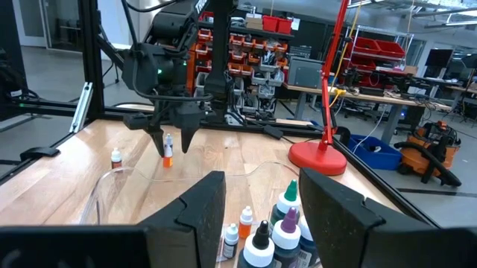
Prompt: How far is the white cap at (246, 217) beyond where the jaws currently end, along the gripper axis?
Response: 192 millimeters

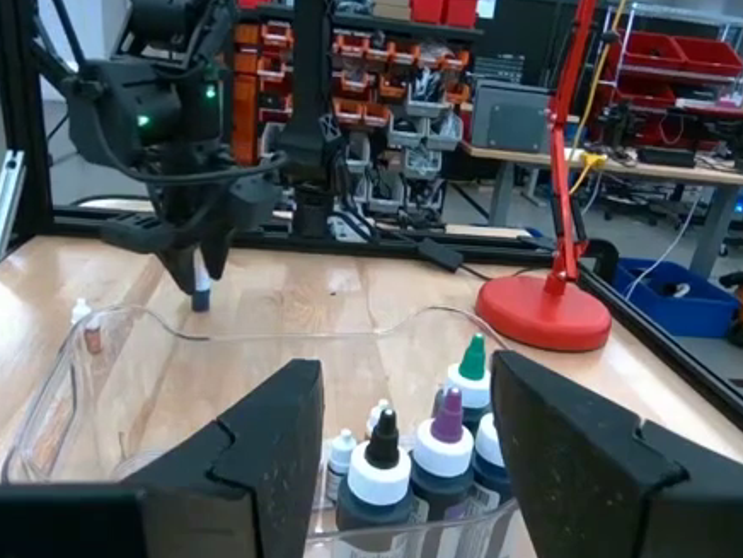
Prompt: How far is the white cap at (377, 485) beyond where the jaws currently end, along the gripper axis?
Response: 96 millimeters

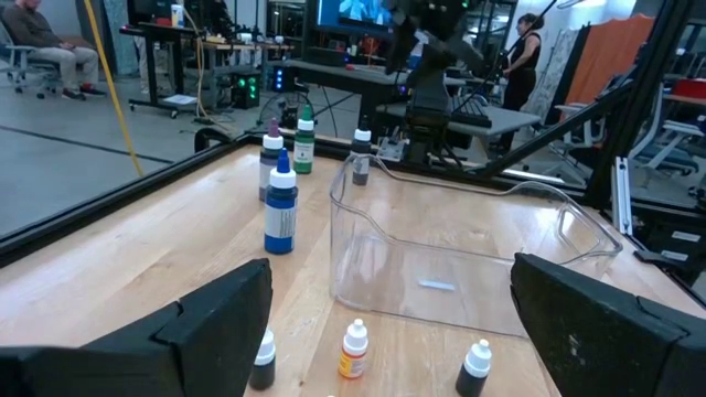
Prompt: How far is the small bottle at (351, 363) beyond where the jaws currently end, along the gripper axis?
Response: 108 millimeters

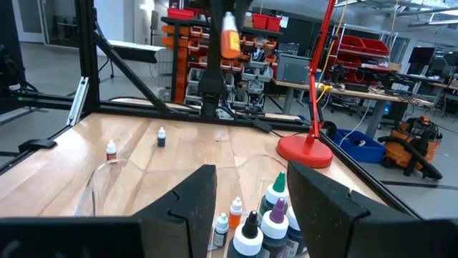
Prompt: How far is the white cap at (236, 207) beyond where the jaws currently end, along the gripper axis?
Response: 192 millimeters

